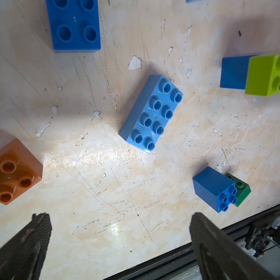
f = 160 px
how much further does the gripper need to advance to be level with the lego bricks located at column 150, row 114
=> 7.1 centimeters
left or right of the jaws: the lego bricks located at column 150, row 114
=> Right
